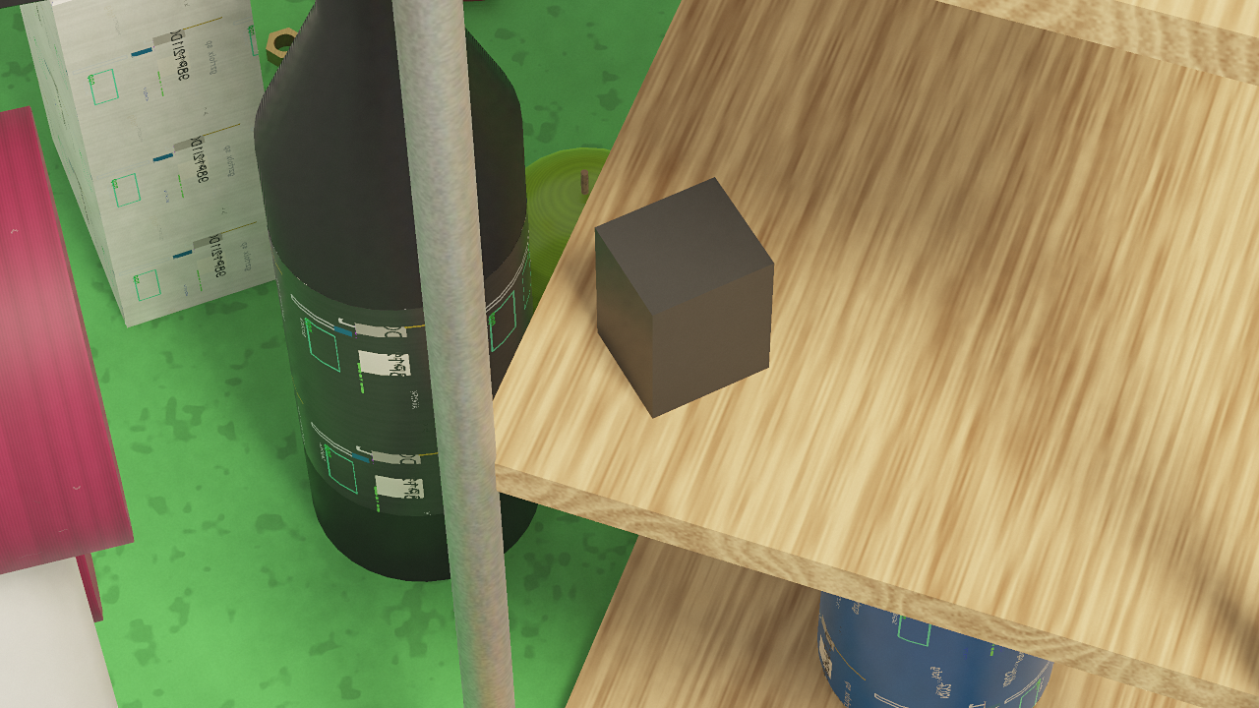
### Find the distance between point (635,64) and the camera.
115.4 cm

### Depth reading at the block near (684,296)?
75.2 cm

### Of the two, point (645,426) and point (253,263), which is closest to the camera?
Point (645,426)

### Give me the range from the camera to point (144,345).
108.3 cm

### Which of point (186,265) and point (435,120) is at the front, depth-wise?
Point (435,120)

### If you stretched a string from the block near (684,296) straight to point (435,120), how long would it be?
11.0 cm

### I need to know if point (659,181) is closer than 200 cm to the camera. Answer yes or no.
Yes

